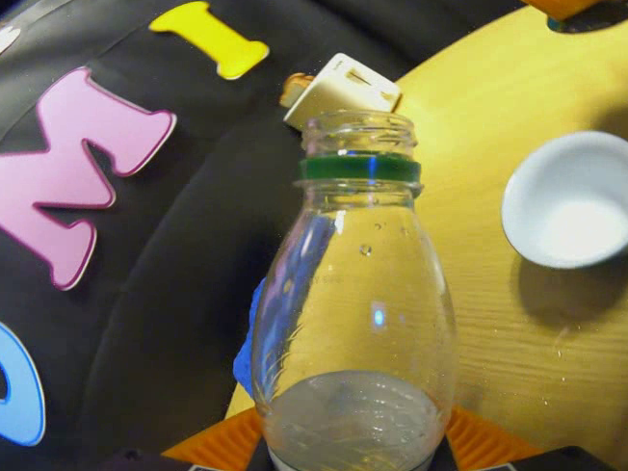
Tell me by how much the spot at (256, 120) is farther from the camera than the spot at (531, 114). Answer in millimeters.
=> 337 millimetres
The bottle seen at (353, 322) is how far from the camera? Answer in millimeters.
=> 66 millimetres
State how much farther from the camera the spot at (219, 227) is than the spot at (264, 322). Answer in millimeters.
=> 429 millimetres
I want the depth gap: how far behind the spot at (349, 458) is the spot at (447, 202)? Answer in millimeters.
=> 237 millimetres
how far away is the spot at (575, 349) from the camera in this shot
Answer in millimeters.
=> 122 millimetres
